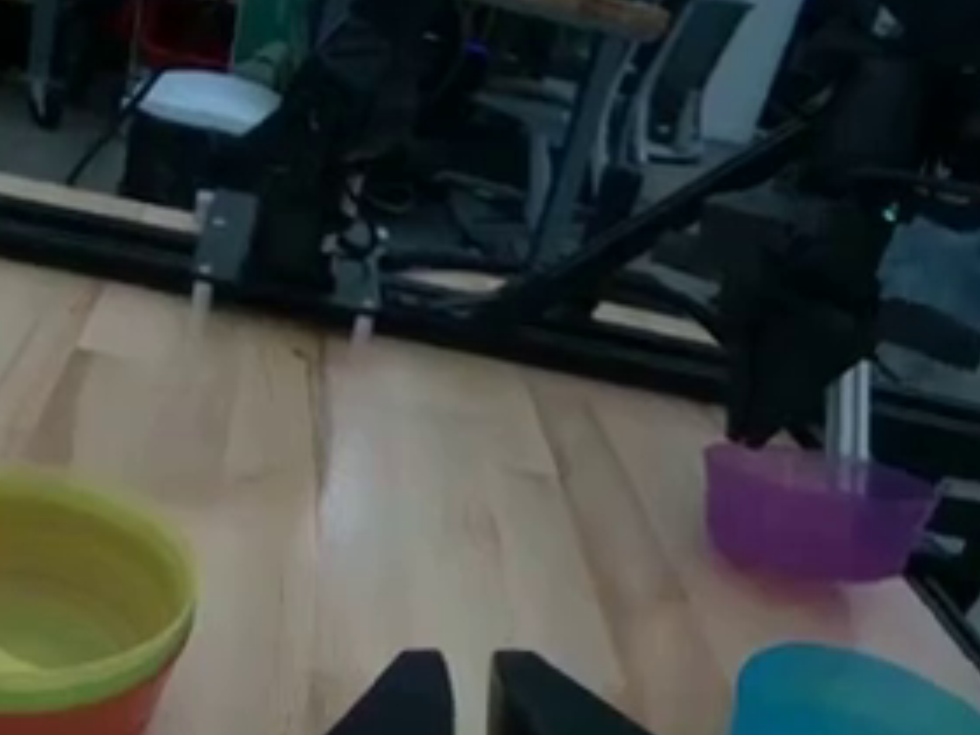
Which image half, right or left, should the arm drop a lid in so it is on the other side from the purple bowl at (x=813, y=519)?
Left.

Which half of the photo could be discarded by mistake without losing the purple bowl at (x=813, y=519), left or right?
Left.

